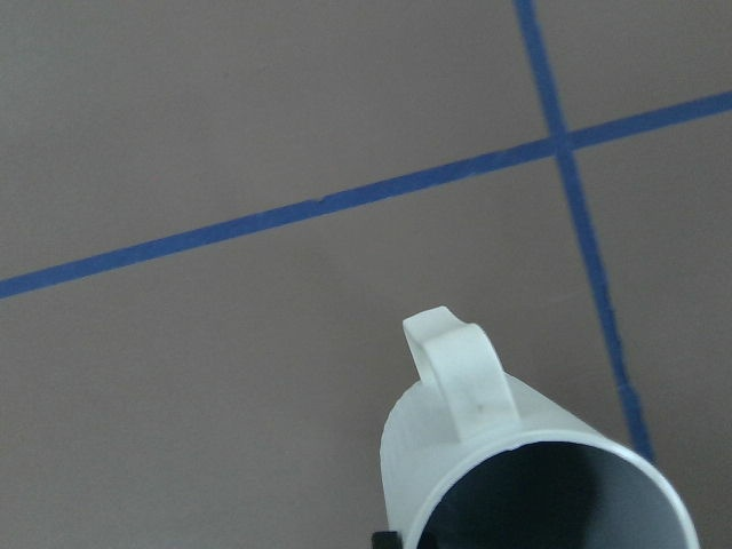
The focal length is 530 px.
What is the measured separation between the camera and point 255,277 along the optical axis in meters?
0.293

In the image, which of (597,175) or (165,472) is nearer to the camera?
(597,175)

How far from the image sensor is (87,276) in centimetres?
29.7

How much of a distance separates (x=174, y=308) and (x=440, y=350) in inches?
7.30

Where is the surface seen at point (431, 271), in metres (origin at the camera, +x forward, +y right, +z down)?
(0.287, 0.035, -0.003)

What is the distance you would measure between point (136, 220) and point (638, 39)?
0.283m

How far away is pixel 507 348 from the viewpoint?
0.288 metres

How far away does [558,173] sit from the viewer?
0.280 m

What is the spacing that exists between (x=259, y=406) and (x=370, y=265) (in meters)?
0.101

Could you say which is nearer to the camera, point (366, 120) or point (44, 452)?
point (366, 120)

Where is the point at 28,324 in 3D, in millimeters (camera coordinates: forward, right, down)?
(301, -192, 26)

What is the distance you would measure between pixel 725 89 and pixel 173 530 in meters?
0.384

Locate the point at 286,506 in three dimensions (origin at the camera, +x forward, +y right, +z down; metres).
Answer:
(0.302, -0.045, 0.130)

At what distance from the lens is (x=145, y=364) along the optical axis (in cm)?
29.9

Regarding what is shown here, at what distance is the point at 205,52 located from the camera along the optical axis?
28.5 cm

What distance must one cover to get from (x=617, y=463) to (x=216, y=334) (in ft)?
0.677

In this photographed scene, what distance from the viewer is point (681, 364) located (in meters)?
0.284

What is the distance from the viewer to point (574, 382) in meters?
0.287

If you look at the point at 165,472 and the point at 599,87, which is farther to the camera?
the point at 165,472

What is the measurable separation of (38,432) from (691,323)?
368 millimetres

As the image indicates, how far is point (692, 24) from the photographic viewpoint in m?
0.271
